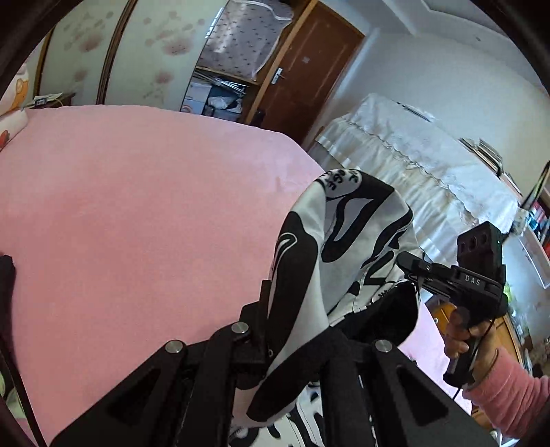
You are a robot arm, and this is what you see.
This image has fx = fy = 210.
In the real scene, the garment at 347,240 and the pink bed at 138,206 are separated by 386mm, point to point.
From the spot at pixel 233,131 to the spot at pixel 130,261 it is 777mm.
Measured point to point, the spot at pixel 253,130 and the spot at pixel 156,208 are 805mm apart.
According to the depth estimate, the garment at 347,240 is 129mm from the camera.
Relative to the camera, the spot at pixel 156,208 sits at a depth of 368mm.
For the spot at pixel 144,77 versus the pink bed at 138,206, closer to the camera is the pink bed at 138,206.
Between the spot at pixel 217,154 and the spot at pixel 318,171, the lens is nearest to the spot at pixel 217,154.
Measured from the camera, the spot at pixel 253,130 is 1003mm away.
